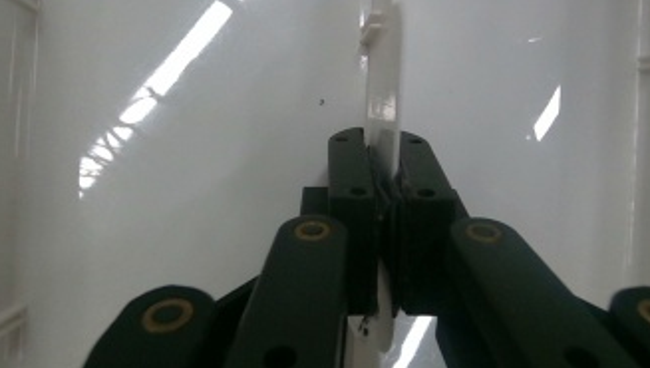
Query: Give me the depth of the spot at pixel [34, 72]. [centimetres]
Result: 10.5 centimetres.
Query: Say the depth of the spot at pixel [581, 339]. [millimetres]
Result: The camera is 52 millimetres from the spot at pixel [581, 339].
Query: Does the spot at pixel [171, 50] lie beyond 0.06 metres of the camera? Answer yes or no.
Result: Yes
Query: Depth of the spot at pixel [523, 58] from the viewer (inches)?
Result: Its depth is about 4.8 inches.
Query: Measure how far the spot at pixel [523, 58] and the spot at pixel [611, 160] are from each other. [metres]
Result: Around 0.042 metres.
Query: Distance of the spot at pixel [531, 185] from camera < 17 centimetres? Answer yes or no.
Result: Yes
